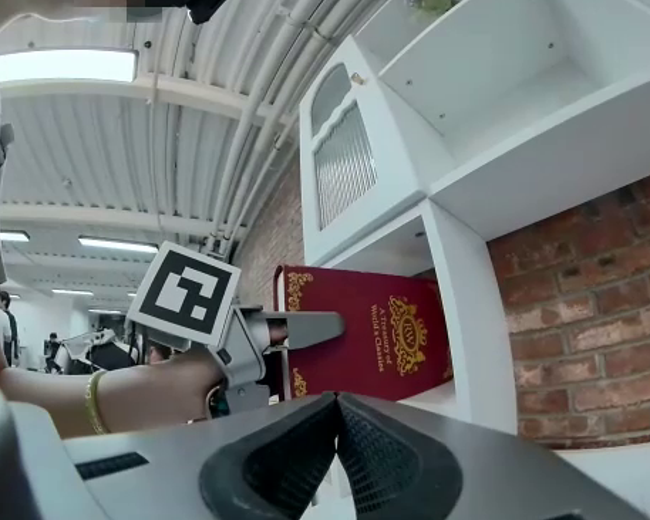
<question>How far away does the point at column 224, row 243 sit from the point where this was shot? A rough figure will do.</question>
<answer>about 280cm</answer>
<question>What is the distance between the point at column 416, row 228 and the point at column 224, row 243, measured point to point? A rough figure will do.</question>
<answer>about 293cm</answer>
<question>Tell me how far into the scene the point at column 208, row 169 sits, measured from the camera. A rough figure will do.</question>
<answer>about 212cm</answer>
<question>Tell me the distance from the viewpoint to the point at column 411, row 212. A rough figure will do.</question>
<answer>about 27cm</answer>
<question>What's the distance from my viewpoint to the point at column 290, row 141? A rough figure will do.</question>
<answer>about 158cm</answer>
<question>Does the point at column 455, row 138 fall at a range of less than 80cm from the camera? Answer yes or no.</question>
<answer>yes</answer>
